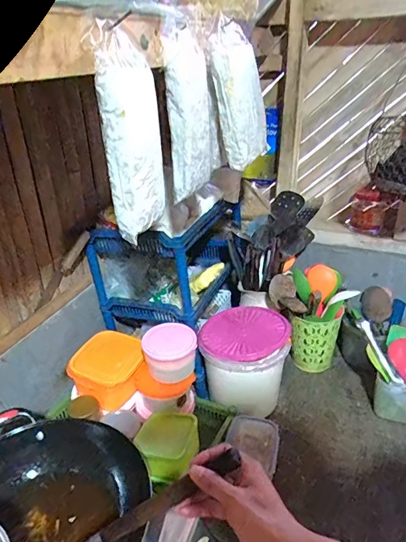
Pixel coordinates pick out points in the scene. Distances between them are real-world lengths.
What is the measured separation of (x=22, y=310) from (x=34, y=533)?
15.47 inches

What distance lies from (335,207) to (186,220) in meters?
0.481

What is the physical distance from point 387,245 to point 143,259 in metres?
0.644

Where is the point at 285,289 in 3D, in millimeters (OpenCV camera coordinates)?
(209, 48, 1015)

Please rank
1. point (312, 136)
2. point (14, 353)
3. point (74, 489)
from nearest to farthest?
point (74, 489) → point (14, 353) → point (312, 136)

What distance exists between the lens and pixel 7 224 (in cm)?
74.7

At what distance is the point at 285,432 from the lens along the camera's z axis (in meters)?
0.900

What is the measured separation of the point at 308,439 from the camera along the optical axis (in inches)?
35.18

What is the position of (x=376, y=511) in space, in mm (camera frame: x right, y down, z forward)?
(332, 461, 769)

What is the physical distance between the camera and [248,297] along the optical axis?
1.064 meters

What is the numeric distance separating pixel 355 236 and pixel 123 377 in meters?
0.719

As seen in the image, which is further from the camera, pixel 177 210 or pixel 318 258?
pixel 318 258

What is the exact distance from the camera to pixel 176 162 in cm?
64.5

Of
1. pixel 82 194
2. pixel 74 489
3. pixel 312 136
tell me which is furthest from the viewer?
pixel 312 136

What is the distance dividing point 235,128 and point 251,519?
597 millimetres

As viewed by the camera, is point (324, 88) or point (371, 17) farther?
point (324, 88)

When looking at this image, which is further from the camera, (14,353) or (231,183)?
(231,183)

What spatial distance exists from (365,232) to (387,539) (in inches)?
27.89

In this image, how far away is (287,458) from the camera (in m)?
0.860

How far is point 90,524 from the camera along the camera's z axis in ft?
1.956

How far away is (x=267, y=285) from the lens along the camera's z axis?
1061 millimetres

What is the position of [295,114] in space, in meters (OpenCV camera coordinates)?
(0.245, -0.417, 1.067)

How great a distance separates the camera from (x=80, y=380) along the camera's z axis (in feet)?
2.822
